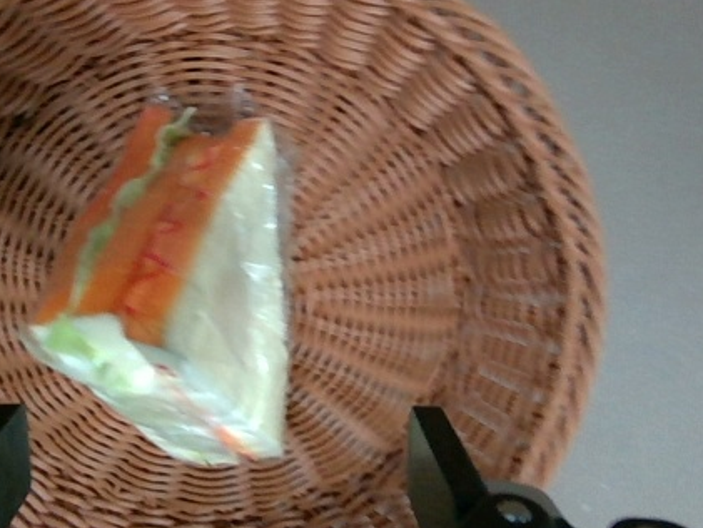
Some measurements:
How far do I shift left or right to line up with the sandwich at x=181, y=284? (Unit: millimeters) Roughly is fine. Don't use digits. left eleven millimetres
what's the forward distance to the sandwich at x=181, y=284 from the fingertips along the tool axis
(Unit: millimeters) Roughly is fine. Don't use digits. six millimetres
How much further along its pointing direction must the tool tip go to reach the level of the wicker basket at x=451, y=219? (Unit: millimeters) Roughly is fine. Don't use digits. one hundred sixteen millimetres
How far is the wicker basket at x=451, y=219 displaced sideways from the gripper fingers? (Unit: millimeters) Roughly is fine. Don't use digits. right eighty-nine millimetres
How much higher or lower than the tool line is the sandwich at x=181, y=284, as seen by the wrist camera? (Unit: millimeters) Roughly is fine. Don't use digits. up thirty-three millimetres
